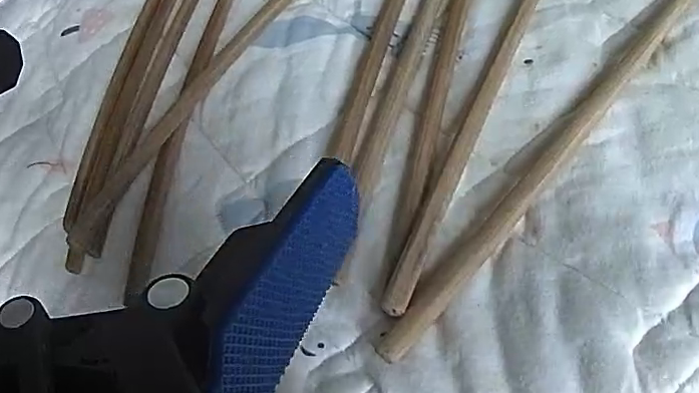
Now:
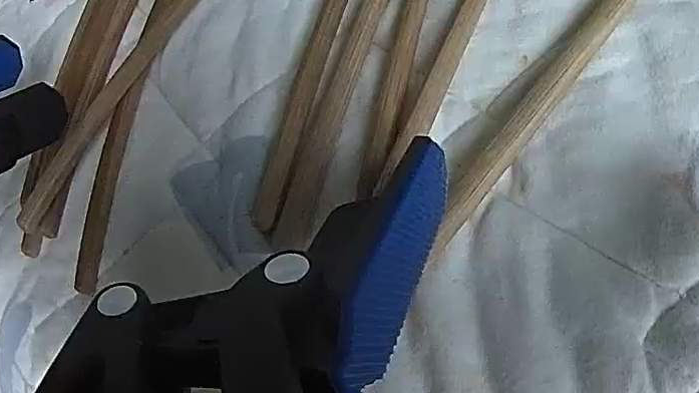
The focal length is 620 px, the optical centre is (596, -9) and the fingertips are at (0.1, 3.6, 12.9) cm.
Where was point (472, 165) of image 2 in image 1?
[495, 212]
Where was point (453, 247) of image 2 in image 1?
[478, 276]
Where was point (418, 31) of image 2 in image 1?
[445, 98]
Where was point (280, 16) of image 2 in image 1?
[317, 76]
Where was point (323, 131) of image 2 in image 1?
[364, 180]
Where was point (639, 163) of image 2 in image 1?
[631, 215]
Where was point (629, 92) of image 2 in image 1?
[622, 157]
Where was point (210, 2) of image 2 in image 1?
[249, 58]
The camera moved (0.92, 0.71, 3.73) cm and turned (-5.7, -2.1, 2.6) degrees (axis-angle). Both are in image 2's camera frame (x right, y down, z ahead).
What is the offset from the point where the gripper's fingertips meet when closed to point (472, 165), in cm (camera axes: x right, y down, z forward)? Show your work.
Match in image 1: (495, 212)
Lens distortion: small
Without the rotation = (495, 212) rotated by (5.7, 2.1, -2.6) degrees = (529, 147)
Disparity in x = 529 − 472 = 57 px
Pixels from centre = 529 − 596 = -67 px
Depth = (focal length × move right − pixels from centre × move ahead) ÷ disparity = (620 × 0.92 − (-67) × 3.73) ÷ 57 = (570.4 − (-249.91)) ÷ 57 = 820.31 ÷ 57 = 14.4 cm
Right of the camera ≈ -3.0 cm
Down from the camera ≈ 4.2 cm
Offset = (right, down, depth) − fingertips = (-3.0, 4.2, 14.4) − (0.1, 3.6, 12.9) = (-3.1, 0.6, 1.5) cm
Between the fingers? maybe
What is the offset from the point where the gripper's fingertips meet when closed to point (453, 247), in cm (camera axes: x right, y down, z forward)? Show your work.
Match in image 1: (478, 276)
Lens distortion: large, but it mostly cancels out here
Without the rotation = (478, 276) rotated by (5.7, 2.1, -2.6) degrees = (517, 207)
Disparity in x = 517 − 453 = 64 px
Pixels from centre = 517 − 596 = -79 px
Depth = (focal length × move right − pixels from centre × move ahead) ÷ disparity = (620 × 0.92 − (-79) × 3.73) ÷ 64 = (570.4 − (-294.67)) ÷ 64 = 865.07 ÷ 64 = 13.5 cm
Right of the camera ≈ -3.4 cm
Down from the camera ≈ 6.0 cm
Offset = (right, down, depth) − fingertips = (-3.4, 6.0, 13.5) − (0.1, 3.6, 12.9) = (-3.5, 2.4, 0.6) cm
Between the fingers? no
